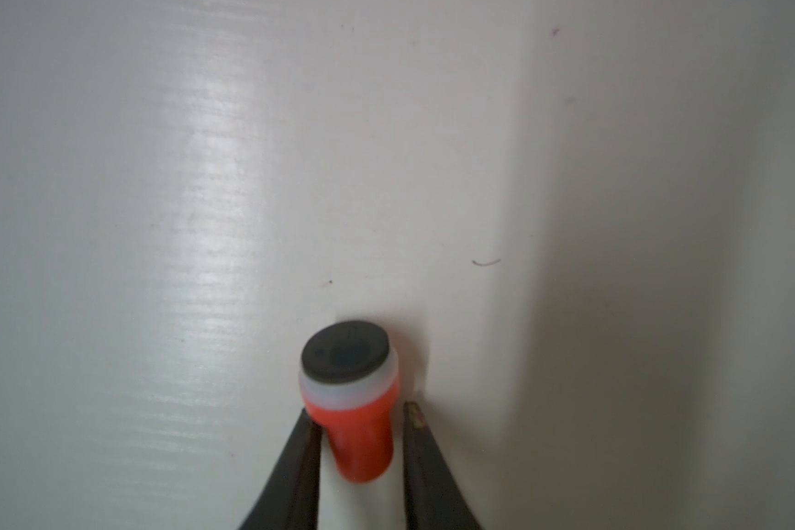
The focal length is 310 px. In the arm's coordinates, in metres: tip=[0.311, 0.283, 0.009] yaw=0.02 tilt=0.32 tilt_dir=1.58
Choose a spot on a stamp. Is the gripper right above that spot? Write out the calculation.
Stamp: pixel (354, 437)
Spot straight below the gripper: (363, 425)
Error right in the picture ≈ -0.003 m
Error up in the picture ≈ 0.007 m (measured parallel to the ground, though from here the point appears below the landing spot)
Picture right, in the arm's axes = (cos(yaw), sin(yaw)) = (cos(0.02), sin(0.02)) = (1.000, 0.020)
Picture up, in the arm's axes = (-sin(yaw), cos(yaw)) = (-0.020, 1.000)
Move = error right · picture right + error up · picture up = -0.003 · (1.000, 0.020) + 0.007 · (-0.020, 1.000) = (-0.003, 0.007) m
Goal = tip + move = (0.311, 0.283) + (-0.003, 0.007) = (0.308, 0.290) m
Length of the move = √((-0.003)² + 0.007²) = 0.008 m
Lined up (within 0.02 m)? 0.008 < 0.02, so yes
